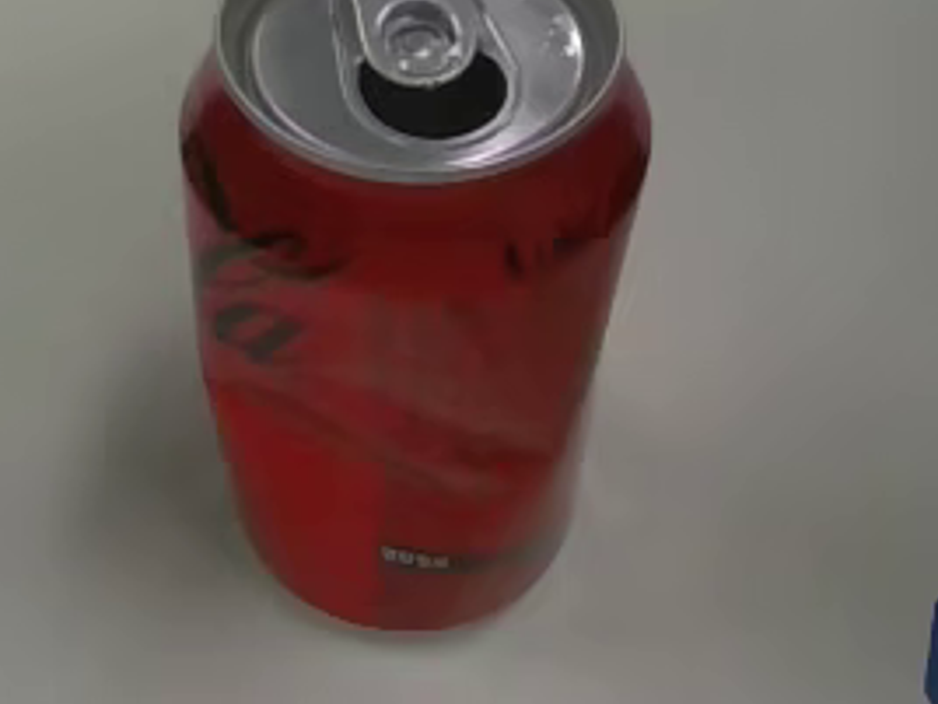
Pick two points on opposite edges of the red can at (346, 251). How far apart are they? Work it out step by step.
Real span ≈ 6.0 cm
Edges: (192, 217), (605, 309)
Apparent span = √((605 − 192)² + (309 − 217)²) = 423 px
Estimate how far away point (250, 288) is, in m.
0.188
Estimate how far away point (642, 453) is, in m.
0.289
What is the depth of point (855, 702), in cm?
25.6
